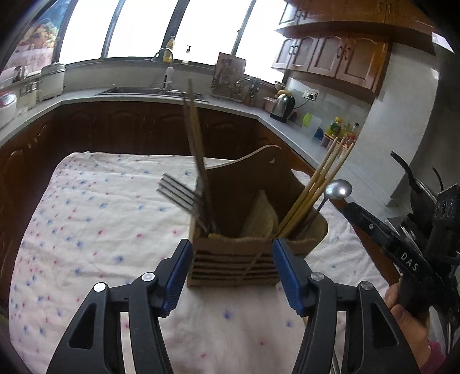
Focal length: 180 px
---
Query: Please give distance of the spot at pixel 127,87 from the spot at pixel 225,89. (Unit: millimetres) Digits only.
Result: 862
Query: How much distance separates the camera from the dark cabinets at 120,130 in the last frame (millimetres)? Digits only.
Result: 904
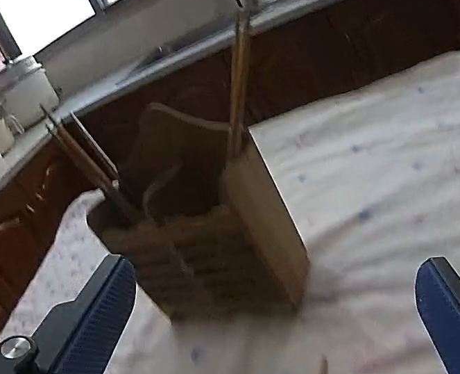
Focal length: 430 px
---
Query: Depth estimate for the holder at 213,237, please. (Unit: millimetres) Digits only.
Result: 313
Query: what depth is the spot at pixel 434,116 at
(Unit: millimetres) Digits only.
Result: 453
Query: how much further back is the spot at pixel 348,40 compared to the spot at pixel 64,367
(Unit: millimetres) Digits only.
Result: 1121
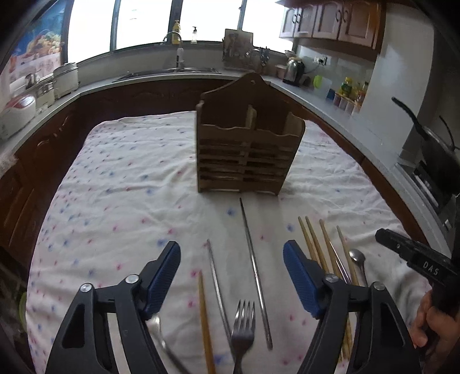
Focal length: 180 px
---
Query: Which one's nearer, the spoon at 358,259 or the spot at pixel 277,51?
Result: spoon at 358,259
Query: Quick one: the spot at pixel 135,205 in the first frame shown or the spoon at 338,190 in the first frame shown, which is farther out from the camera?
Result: spot at pixel 135,205 in the first frame shown
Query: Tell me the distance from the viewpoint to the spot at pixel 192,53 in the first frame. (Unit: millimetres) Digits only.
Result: 1202
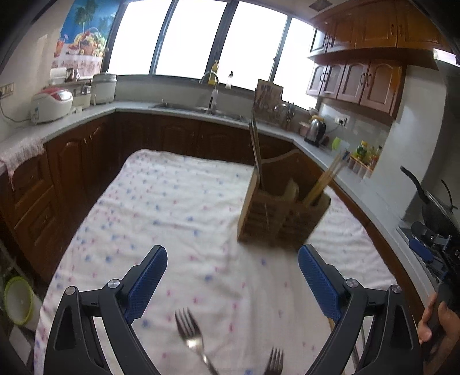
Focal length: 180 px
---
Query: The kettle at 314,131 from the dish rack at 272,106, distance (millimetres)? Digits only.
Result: 459
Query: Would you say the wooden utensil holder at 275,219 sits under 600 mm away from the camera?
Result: Yep.
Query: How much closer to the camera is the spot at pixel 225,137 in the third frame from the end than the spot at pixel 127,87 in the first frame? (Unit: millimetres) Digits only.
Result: 779
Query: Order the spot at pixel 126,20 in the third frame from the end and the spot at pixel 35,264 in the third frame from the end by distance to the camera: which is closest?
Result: spot at pixel 35,264 in the third frame from the end
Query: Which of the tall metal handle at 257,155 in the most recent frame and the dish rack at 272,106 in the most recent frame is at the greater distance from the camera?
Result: dish rack
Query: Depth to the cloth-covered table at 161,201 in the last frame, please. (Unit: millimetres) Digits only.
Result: 368
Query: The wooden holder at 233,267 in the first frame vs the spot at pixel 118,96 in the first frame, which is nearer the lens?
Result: wooden holder at 233,267 in the first frame
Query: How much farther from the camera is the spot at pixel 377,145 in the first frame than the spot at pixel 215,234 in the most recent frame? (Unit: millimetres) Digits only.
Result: 292
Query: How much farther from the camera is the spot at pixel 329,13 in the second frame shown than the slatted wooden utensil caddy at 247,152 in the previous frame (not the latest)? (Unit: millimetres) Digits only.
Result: 921
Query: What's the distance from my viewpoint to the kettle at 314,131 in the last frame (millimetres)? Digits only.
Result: 1279
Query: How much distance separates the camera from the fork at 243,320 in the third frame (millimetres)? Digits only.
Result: 163
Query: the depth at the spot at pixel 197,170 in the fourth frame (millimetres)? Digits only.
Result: 523
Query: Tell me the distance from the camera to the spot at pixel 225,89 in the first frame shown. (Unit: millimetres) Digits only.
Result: 1264
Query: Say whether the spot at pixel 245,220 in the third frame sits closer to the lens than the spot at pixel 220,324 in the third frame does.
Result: Nope.
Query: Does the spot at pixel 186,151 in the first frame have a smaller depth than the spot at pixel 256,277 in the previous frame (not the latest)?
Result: Nope.
